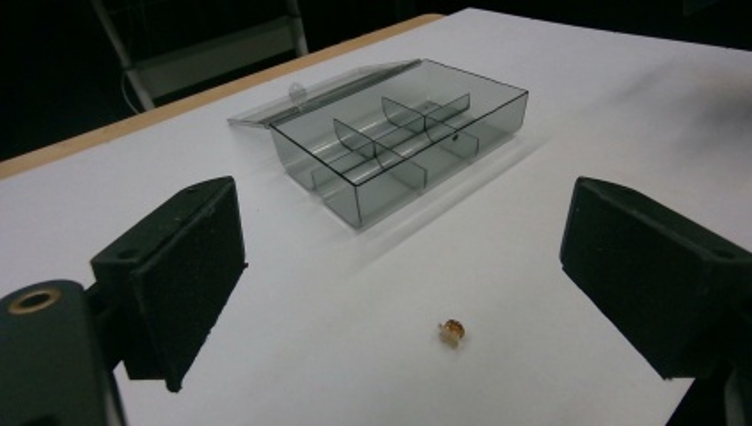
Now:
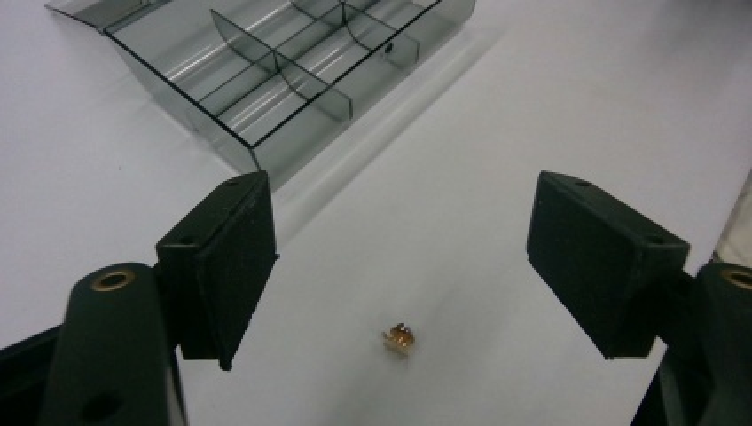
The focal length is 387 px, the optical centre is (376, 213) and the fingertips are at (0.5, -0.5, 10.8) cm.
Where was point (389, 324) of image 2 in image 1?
[444, 319]
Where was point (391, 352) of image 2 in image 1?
[443, 343]
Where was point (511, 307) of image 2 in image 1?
[549, 321]
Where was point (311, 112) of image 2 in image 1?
[394, 182]
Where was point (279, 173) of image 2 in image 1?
[370, 217]
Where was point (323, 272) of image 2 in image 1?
[394, 284]
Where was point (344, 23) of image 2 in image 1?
[424, 130]
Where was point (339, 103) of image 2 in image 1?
[416, 175]
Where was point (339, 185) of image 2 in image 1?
[412, 231]
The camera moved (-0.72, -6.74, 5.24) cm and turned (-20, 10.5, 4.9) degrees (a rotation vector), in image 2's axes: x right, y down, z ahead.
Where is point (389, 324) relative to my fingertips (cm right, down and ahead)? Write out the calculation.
Match in image 1: (444, 319)
Lens distortion: small
Corrected for the turn = (444, 319) rotated by (20, -10.5, -4.9) degrees = (374, 178)
Disparity in y = 178 − 324 = -146 px
Pixels from centre = 178 − 213 = -35 px
Depth = (focal length × move down − pixels from centre × move ahead) ÷ disparity = (387 × (-6.74) − (-35) × 5.24) ÷ (-146) = (-2608.38 − (-183.4)) ÷ (-146) = -2424.98 ÷ (-146) = 16.6 cm
Right of the camera = (x − centre x) × depth ÷ focal length = (389 − 376) × 16.6 ÷ 387 = 0.6 cm
Down from the camera = (y − centre y) × depth ÷ focal length = (324 − 213) × 16.6 ÷ 387 = 4.8 cm
From the fingertips = (right, down, depth) − fingertips = (0.6, 4.8, 16.6) − (0.5, -0.5, 10.8) = (0.1, 5.3, 5.8) cm
Would the fingertips close on that exact spot? no
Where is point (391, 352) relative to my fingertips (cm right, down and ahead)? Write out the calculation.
Match in image 1: (443, 343)
Lens distortion: small
Corrected for the turn = (443, 343) rotated by (20, -10.5, -4.9) degrees = (374, 199)
Disparity in y = 199 − 352 = -153 px
Pixels from centre = 199 − 213 = -14 px
Depth = (focal length × move down − pixels from centre × move ahead) ÷ disparity = (387 × (-6.74) − (-14) × 5.24) ÷ (-153) = (-2608.38 − (-73.36)) ÷ (-153) = -2535.02 ÷ (-153) = 16.6 cm
Right of the camera = (x − centre x) × depth ÷ focal length = (391 − 376) × 16.6 ÷ 387 = 0.6 cm
Down from the camera = (y − centre y) × depth ÷ focal length = (352 − 213) × 16.6 ÷ 387 = 6.0 cm
From the fingertips = (right, down, depth) − fingertips = (0.6, 6.0, 16.6) − (0.5, -0.5, 10.8) = (0.1, 6.5, 5.8) cm
Would the fingertips close on that exact spot? no
